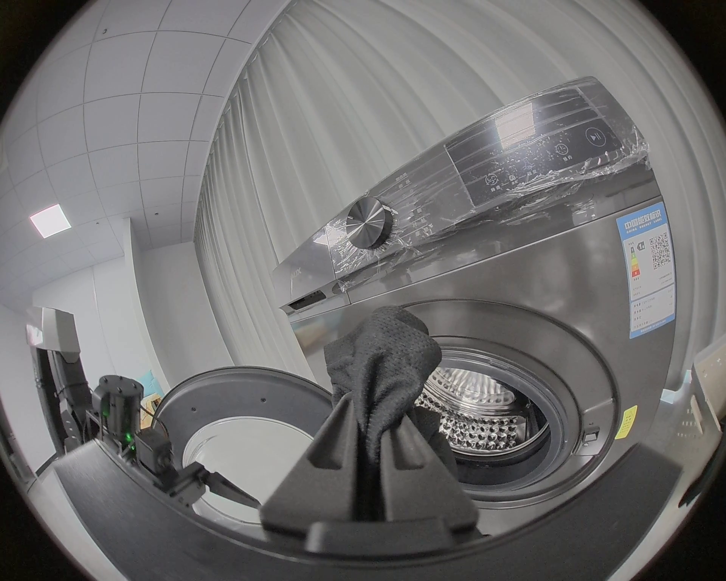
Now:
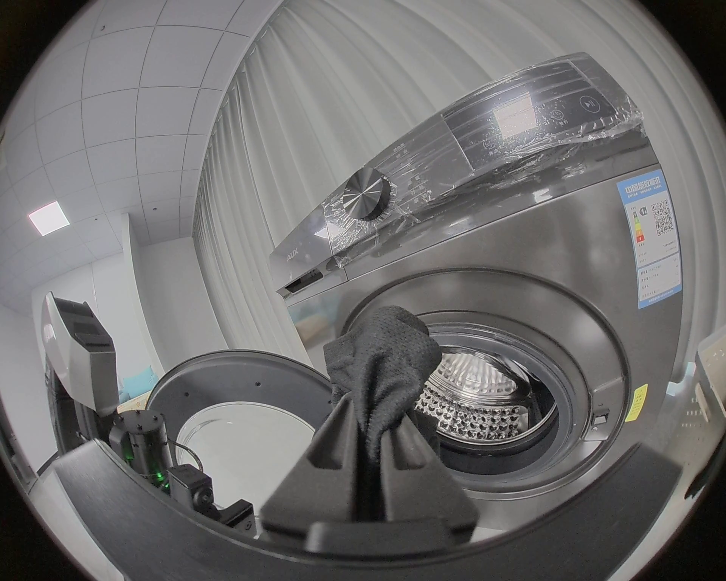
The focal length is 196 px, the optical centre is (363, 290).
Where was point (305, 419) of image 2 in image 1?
[309, 432]
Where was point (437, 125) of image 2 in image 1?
[440, 156]
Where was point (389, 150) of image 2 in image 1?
[391, 179]
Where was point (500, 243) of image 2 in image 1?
[497, 277]
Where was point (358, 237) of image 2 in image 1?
[361, 264]
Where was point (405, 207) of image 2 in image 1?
[406, 239]
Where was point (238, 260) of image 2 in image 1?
[239, 268]
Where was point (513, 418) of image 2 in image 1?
[511, 428]
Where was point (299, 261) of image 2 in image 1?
[302, 281]
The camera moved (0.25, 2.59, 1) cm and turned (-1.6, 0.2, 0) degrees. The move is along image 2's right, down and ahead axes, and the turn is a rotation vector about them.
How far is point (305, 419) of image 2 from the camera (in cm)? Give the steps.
In image 1: (309, 432)
Lens distortion: too large to triangulate
Depth by eye ≈ 31.2 cm
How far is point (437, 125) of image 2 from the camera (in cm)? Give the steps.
In image 1: (440, 156)
Lens distortion: too large to triangulate
Depth by eye ≈ 15.5 cm
